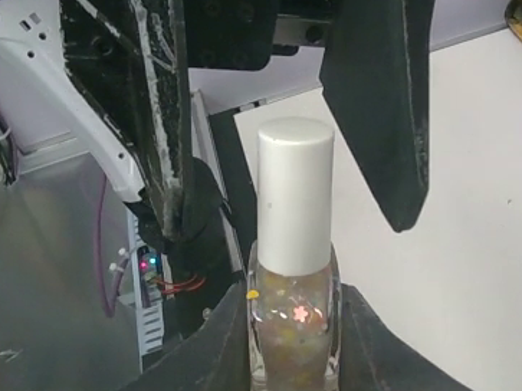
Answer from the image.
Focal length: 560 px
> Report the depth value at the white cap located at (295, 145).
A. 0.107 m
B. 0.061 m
A
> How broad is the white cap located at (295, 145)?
0.015 m
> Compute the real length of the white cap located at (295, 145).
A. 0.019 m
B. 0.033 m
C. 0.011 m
B
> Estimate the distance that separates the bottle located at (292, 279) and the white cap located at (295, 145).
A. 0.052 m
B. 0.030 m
B
